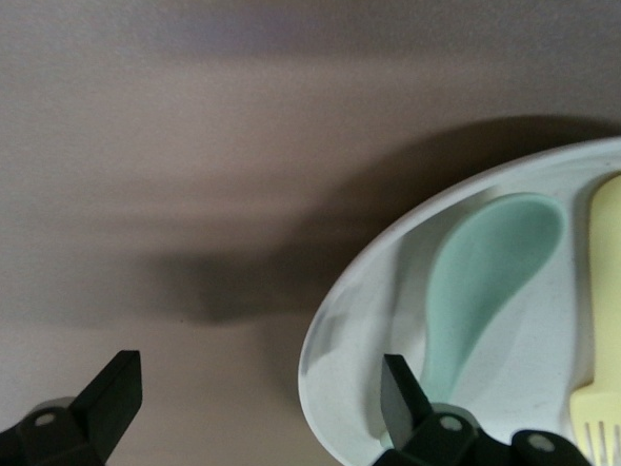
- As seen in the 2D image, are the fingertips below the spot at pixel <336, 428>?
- No.
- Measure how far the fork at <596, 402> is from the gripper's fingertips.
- 157 millimetres.
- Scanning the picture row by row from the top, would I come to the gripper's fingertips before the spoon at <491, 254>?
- No.
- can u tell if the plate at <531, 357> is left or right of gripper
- Pretty sure it's right.
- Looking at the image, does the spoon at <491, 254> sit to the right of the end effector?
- Yes
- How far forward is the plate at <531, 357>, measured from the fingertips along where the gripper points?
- Around 16 millimetres forward.
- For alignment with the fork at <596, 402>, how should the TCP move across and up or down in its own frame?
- It's 153 millimetres right and 23 millimetres down in the gripper's frame.
